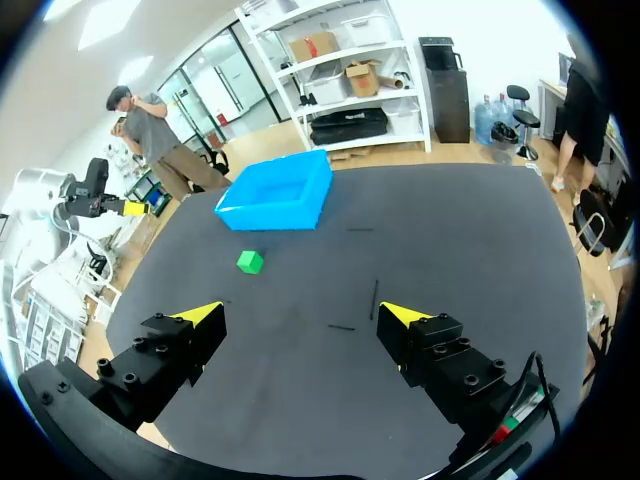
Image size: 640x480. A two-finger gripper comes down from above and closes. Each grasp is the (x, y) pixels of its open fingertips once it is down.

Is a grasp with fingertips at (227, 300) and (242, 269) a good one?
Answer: No

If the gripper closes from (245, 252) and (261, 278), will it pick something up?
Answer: Yes

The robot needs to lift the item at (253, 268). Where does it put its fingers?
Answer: [[242, 281], [259, 249]]

